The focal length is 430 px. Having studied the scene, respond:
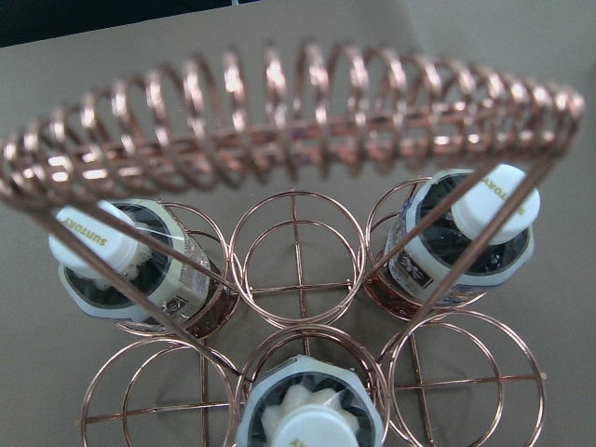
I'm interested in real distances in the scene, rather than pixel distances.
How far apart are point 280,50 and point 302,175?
0.153 metres

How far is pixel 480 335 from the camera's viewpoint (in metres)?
0.363

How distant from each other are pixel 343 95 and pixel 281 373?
0.329m

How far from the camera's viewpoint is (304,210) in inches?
16.09

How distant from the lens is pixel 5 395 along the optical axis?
0.357 metres

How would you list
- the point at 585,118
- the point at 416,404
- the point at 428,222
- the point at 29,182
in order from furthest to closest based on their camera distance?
the point at 585,118, the point at 416,404, the point at 428,222, the point at 29,182

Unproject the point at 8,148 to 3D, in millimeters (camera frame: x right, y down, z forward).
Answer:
(-62, -17, 92)

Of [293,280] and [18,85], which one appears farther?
[18,85]

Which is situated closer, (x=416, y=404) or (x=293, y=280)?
(x=416, y=404)

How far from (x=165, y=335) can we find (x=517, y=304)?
0.945 feet

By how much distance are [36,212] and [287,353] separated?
29.5cm

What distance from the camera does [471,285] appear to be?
0.711ft

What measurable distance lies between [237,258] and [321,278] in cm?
7.8

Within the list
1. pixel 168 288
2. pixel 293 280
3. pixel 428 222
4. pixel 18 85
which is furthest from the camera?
pixel 18 85

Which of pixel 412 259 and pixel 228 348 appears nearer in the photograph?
pixel 412 259

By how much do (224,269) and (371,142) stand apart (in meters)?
0.296

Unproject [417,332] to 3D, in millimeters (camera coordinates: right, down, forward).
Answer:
(101, 90, 366)

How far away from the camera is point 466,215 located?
18.8 cm

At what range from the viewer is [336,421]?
154 mm

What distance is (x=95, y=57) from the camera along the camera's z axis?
0.474 meters

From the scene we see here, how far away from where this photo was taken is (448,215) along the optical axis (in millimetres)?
207

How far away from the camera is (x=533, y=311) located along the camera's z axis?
14.51 inches

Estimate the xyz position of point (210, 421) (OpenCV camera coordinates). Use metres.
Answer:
(-0.070, 0.157, 0.347)
